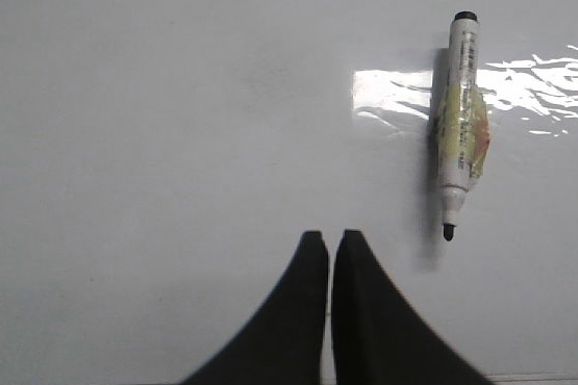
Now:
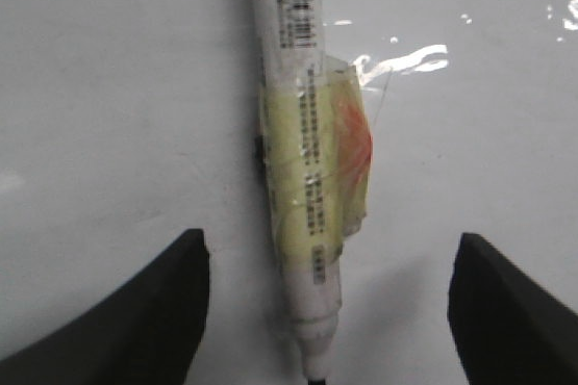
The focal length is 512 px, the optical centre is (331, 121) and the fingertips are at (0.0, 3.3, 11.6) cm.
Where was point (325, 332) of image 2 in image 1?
[459, 196]
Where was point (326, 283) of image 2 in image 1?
[463, 170]
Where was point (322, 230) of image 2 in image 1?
[465, 145]
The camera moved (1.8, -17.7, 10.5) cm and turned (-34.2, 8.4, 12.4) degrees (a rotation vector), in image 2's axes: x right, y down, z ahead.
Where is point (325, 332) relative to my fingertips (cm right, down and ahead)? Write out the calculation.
Match in image 1: (459, 196)
Lens distortion: small
Corrected for the turn = (459, 196) rotated by (34.2, -8.4, -12.4) degrees = (368, -148)
Shift in y = -148 - 332 = -480 px
Pixels from centre = -148 - 121 = -269 px
Depth = (focal length · move down - pixels from centre · move ahead) / shift = (512 · (-17.7) - (-269) · 10.5) / (-480) = (-9062.4 - (-2824.5)) / (-480) = -6237.9 / (-480) = 13.0 cm
Right of the camera = (x - centre x) · depth / focal length = (325 - 331) · 13.0 / 512 = -0.2 cm
Down from the camera = (y - centre y) · depth / focal length = (332 - 121) · 13.0 / 512 = 5.4 cm
Offset = (right, down, depth) - fingertips = (-0.2, 5.4, 13.0) - (0.0, 3.3, 11.6) = (-0.2, 2.1, 1.4) cm
Would the fingertips close on that exact spot? no
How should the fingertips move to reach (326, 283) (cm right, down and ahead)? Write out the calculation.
Match in image 1: (463, 170)
Lens distortion: small
Corrected for the turn = (463, 170) rotated by (34.2, -8.4, -12.4) degrees = (369, -181)
Shift in y = -181 - 283 = -464 px
Pixels from centre = -181 - 121 = -302 px
Depth = (focal length · move down - pixels from centre · move ahead) / shift = (512 · (-17.7) - (-302) · 10.5) / (-464) = (-9062.4 - (-3171)) / (-464) = -5891.4 / (-464) = 12.7 cm
Right of the camera = (x - centre x) · depth / focal length = (326 - 331) · 12.7 / 512 = -0.1 cm
Down from the camera = (y - centre y) · depth / focal length = (283 - 121) · 12.7 / 512 = 4.0 cm
Offset = (right, down, depth) - fingertips = (-0.1, 4.0, 12.7) - (0.0, 3.3, 11.6) = (-0.1, 0.7, 1.1) cm
Would the fingertips close on that exact spot? maybe
